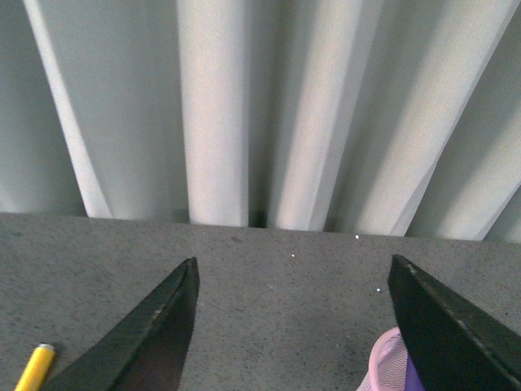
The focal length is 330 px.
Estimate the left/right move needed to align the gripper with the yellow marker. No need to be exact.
left by 0.20m
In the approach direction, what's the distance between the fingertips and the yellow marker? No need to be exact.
0.09m
